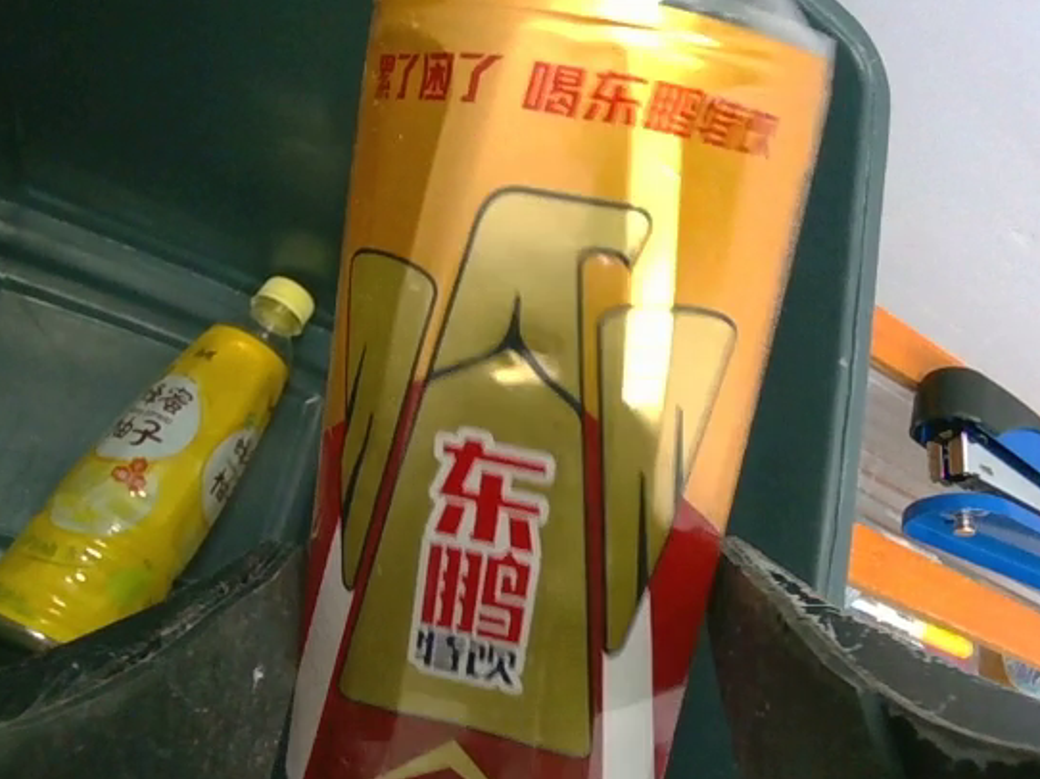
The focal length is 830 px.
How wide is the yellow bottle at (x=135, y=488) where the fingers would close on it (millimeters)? Approximately 65mm.
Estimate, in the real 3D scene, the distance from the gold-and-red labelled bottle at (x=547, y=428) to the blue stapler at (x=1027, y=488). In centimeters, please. Roughly 26.3cm.
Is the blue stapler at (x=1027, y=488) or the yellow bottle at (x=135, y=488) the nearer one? The blue stapler is closer to the camera.
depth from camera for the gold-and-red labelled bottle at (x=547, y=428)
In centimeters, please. About 11.3cm.
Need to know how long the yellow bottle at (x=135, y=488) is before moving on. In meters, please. I'd guess 0.215m.
